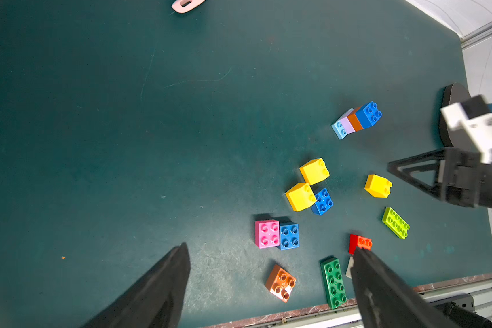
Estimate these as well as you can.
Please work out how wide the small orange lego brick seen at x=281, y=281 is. 0.038 m
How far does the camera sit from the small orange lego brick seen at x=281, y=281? 0.274 m
